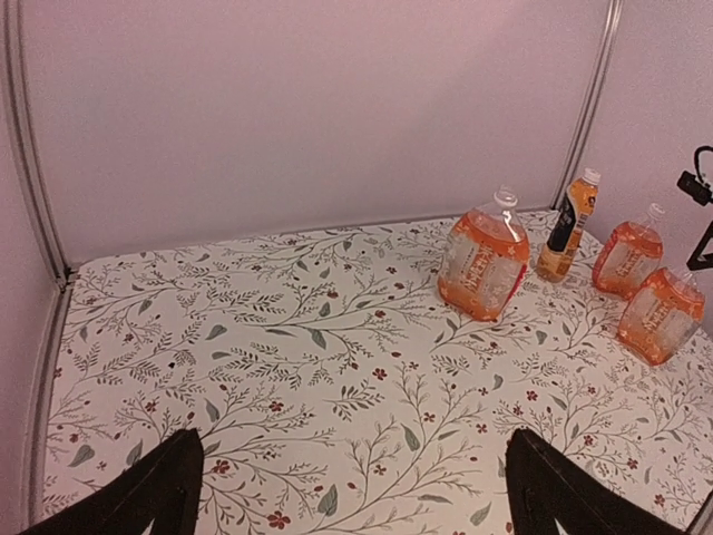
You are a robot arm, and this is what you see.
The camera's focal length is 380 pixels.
the bottle at (486, 256) separation from fingertips (centimeters): 43
